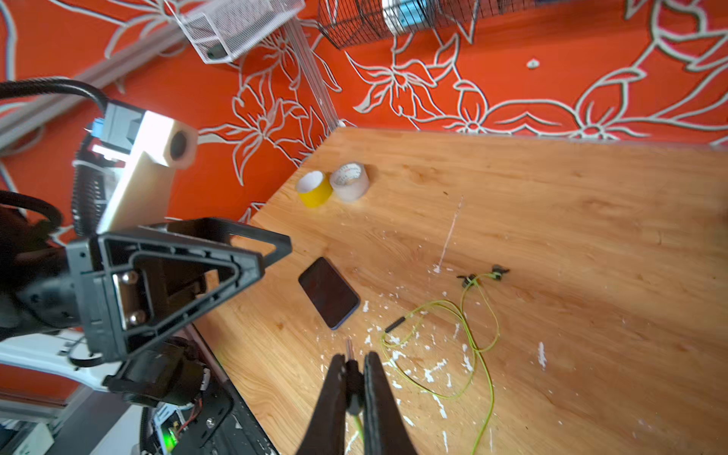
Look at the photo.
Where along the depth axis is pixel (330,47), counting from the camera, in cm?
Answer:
The camera is 76.5 centimeters from pixel (330,47).
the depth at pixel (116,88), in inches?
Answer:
20.7 inches from the camera.
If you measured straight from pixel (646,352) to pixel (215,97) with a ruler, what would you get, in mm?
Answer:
Close to 912 millimeters.
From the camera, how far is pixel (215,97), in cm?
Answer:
About 66.9 centimeters.
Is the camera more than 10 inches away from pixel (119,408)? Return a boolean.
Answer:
True
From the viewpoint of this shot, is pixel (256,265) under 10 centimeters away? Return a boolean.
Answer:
False
